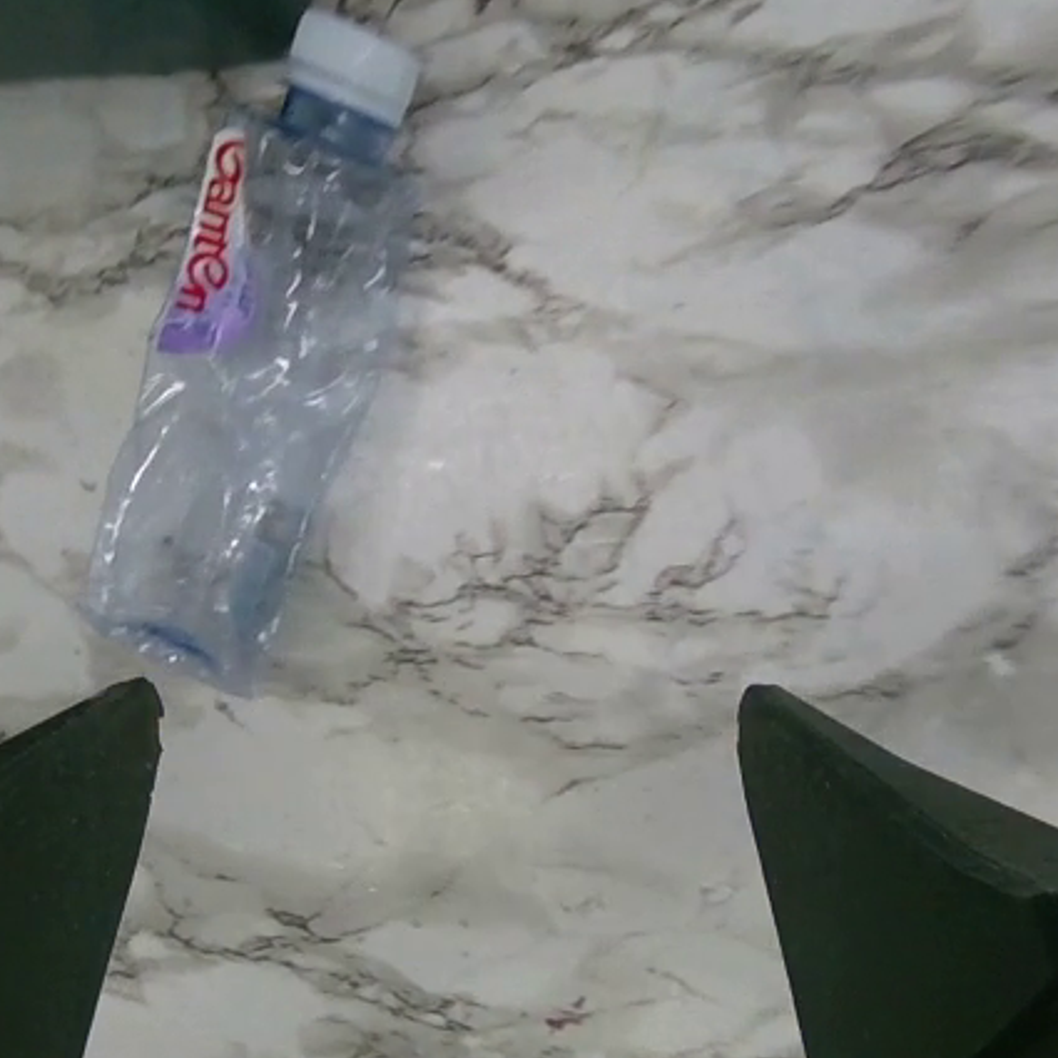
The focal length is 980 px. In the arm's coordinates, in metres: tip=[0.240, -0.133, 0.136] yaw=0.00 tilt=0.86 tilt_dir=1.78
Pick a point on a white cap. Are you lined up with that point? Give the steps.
White cap: at (342, 60)
Going straight down, the gripper lands at: (575, 634)
Offset right in the image ≈ -0.050 m
Offset up in the image ≈ 0.143 m
Image right, in the arm's axes = (cos(yaw), sin(yaw)) = (cos(0.00), sin(0.00)) = (1.000, 0.000)
Image up, in the arm's axes = (-sin(yaw), cos(yaw)) = (0.000, 1.000)
Move = offset right × image right + offset up × image up = -0.050 × (1.000, 0.000) + 0.143 × (0.000, 1.000) = (-0.050, 0.143) m
New position = tip + move = (0.240, -0.133) + (-0.050, 0.143) = (0.190, 0.010) m
Distance to move = √((-0.050)² + 0.143²) = 0.151 m
Lined up (within 0.02 m)? 0.151 ≥ 0.02, so no
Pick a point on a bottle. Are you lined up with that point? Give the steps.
Bottle: at (275, 329)
Going straight down, the gripper lands at: (575, 634)
Offset right in the image ≈ -0.083 m
Offset up in the image ≈ 0.086 m
Image right, in the arm's axes = (cos(yaw), sin(yaw)) = (cos(0.00), sin(0.00)) = (1.000, 0.000)
Image up, in the arm's axes = (-sin(yaw), cos(yaw)) = (0.000, 1.000)
Move = offset right × image right + offset up × image up = -0.083 × (1.000, 0.000) + 0.086 × (0.000, 1.000) = (-0.083, 0.086) m
New position = tip + move = (0.240, -0.133) + (-0.083, 0.086) = (0.157, -0.047) m
Distance to move = √((-0.083)² + 0.086²) = 0.120 m
Lined up (within 0.02 m)? 0.120 ≥ 0.02, so no
